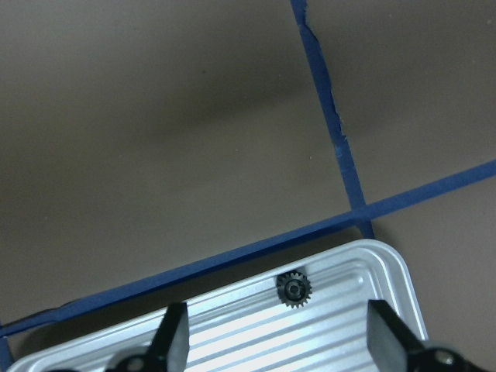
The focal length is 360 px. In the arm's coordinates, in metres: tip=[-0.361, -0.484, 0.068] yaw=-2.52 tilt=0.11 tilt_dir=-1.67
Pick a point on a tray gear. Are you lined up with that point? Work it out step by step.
Tray gear: pixel (294, 289)
Going straight down, the gripper lands at: (263, 279)
Offset right in the image: about 0.020 m
Offset up in the image: about -0.007 m
Image right, in the arm's axes = (cos(yaw), sin(yaw)) = (cos(-2.52), sin(-2.52)) = (-0.813, -0.582)
Image up, in the arm's axes = (-sin(yaw), cos(yaw)) = (0.582, -0.813)
Move = offset right * image right + offset up * image up = 0.020 * (-0.813, -0.582) + (-0.007) * (0.582, -0.813) = (-0.020, -0.006) m
New position = tip + move = (-0.361, -0.484) + (-0.020, -0.006) = (-0.381, -0.490) m
Length of the move = sqrt((-0.020)^2 + (-0.006)^2) = 0.021 m
Lined up (within 0.02 m)? 0.021 >= 0.02, so no
